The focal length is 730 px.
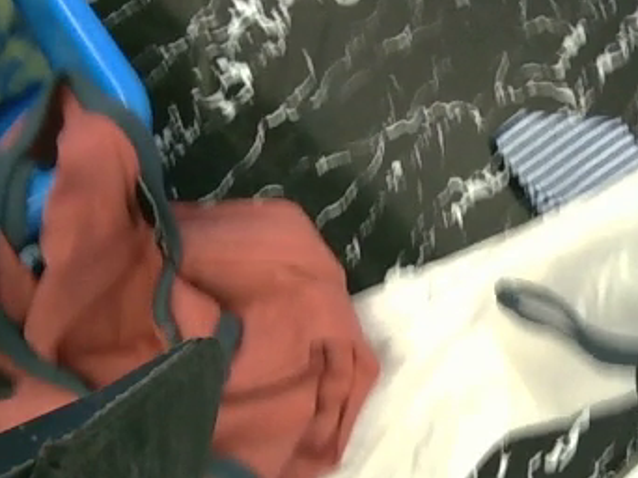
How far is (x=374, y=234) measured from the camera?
21.32 inches

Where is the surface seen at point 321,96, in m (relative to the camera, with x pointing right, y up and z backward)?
(0.004, 0.108, -0.562)

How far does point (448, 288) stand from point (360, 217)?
0.08 metres

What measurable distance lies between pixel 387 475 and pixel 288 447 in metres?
0.09

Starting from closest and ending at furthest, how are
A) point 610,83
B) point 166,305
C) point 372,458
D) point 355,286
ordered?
point 166,305 < point 372,458 < point 355,286 < point 610,83

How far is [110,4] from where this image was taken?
55.9cm

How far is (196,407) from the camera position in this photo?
13.7 cm

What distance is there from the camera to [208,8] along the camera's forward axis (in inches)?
22.30

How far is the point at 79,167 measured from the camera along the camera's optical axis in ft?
1.26

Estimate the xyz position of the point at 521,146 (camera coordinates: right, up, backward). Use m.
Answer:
(0.157, 0.072, -0.554)

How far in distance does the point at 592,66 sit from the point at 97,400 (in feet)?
1.90

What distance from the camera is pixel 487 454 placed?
512 millimetres

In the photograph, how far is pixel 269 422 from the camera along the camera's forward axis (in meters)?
0.44

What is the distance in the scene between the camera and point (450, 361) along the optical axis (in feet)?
1.63

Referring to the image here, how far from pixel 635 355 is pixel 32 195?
306 millimetres

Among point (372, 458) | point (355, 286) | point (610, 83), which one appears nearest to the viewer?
point (372, 458)

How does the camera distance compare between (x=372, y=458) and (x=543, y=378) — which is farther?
(x=372, y=458)

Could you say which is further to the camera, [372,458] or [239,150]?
[239,150]

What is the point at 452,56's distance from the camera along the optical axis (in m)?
0.58

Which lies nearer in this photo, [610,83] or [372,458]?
[372,458]

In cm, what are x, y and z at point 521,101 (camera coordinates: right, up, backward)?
(16.5, 11.2, -58.1)

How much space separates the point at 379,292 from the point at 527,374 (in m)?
0.12

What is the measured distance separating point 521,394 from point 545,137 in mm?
206
